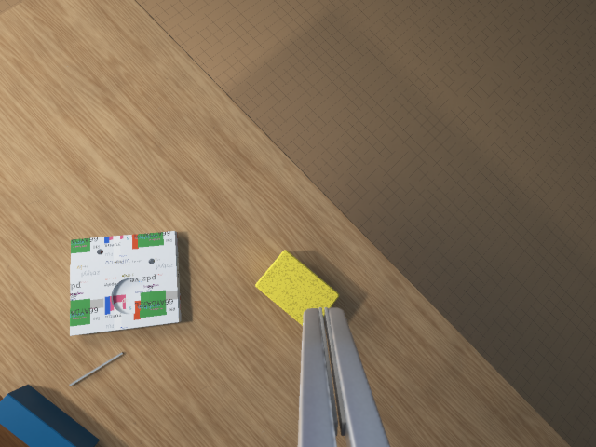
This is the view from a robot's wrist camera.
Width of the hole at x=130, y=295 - 5 cm
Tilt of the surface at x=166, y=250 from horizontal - 0°
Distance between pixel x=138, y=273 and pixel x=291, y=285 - 21 cm
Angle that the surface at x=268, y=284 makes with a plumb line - 90°
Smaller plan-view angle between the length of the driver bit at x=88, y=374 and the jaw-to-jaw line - 31°
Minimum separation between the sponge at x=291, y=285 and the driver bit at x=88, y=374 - 20 cm
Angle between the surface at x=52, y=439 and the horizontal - 0°
